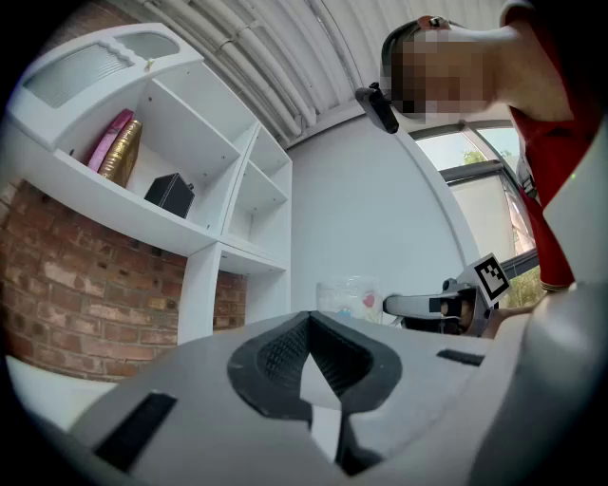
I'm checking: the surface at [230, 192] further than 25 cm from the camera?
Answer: yes
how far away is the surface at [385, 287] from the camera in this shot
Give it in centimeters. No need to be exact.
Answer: approximately 68 cm
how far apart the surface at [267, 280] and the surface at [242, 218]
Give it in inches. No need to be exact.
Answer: approximately 14 in
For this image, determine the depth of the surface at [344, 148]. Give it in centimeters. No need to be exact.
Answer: approximately 117 cm
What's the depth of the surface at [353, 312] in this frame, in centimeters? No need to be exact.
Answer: approximately 16 cm
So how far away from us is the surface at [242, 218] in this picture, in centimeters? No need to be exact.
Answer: approximately 70 cm
